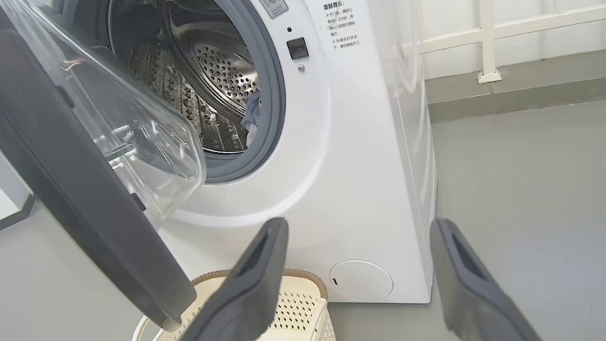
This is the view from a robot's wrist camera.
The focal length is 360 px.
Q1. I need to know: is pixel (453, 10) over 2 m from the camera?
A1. Nope

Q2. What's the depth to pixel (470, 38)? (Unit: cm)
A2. ~102.9 cm

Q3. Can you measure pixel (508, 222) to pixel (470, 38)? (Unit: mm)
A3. ~626 mm

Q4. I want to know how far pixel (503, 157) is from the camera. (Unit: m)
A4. ~0.860 m

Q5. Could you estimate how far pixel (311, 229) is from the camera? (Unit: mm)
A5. ~539 mm

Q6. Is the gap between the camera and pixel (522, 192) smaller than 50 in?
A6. Yep

